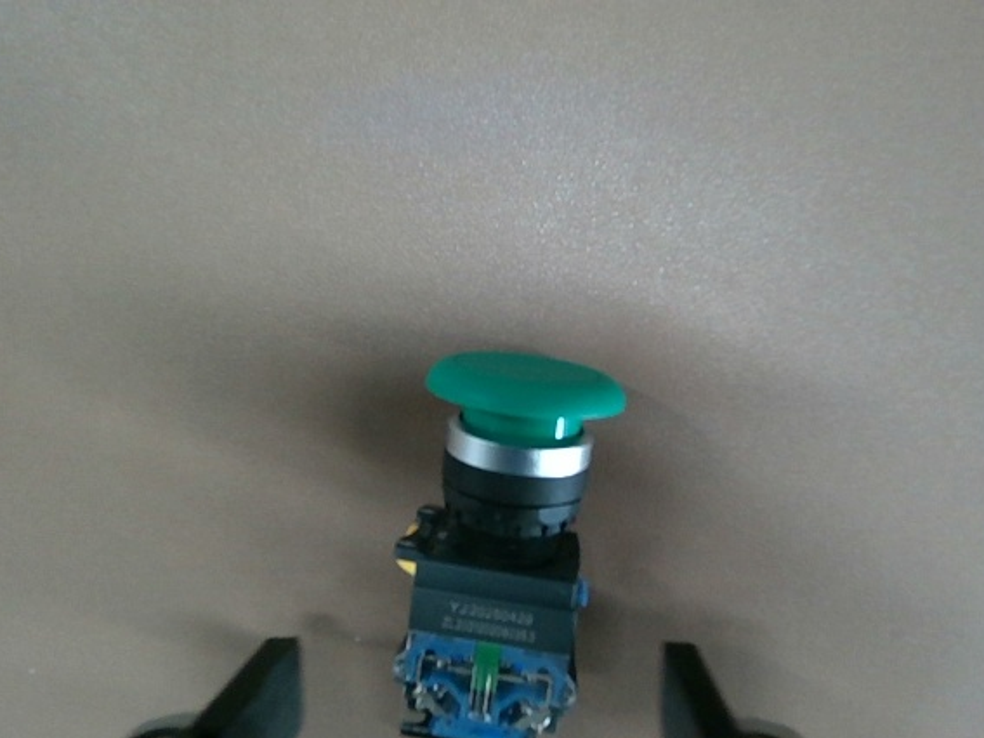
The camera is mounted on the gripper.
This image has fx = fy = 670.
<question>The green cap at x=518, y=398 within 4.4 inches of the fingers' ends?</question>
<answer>Yep</answer>
